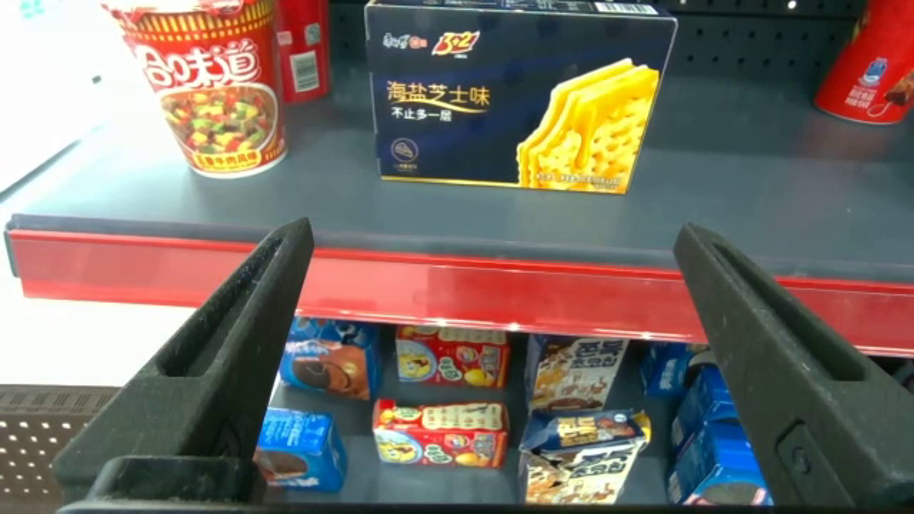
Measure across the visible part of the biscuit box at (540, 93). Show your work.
Actual size ~ 15.0 cm
Edge pixels: (372, 84), (652, 100)
Apparent size = sqrt((652 - 372)**2 + (100 - 84)**2) = 280 px
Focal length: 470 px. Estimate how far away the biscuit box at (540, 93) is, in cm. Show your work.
Distance = focal length * actual size / apparent size = 470 * 15.0 / 280 = 25.2 cm
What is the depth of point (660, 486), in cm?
53.4
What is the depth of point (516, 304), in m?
0.24
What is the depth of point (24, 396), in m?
0.24
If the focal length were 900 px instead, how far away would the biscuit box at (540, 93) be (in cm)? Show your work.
Distance = focal length * actual size / apparent size = 900 * 15.0 / 280 = 48.2 cm
